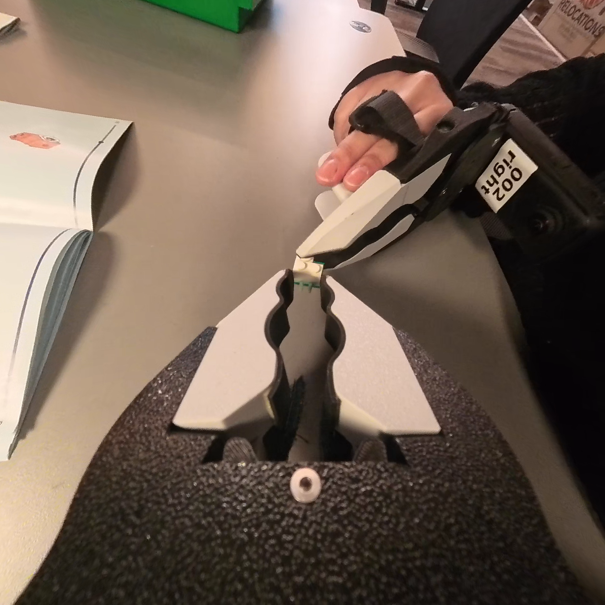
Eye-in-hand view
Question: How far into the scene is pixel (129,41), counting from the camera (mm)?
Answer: 277 mm

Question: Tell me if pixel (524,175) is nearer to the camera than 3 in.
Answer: no

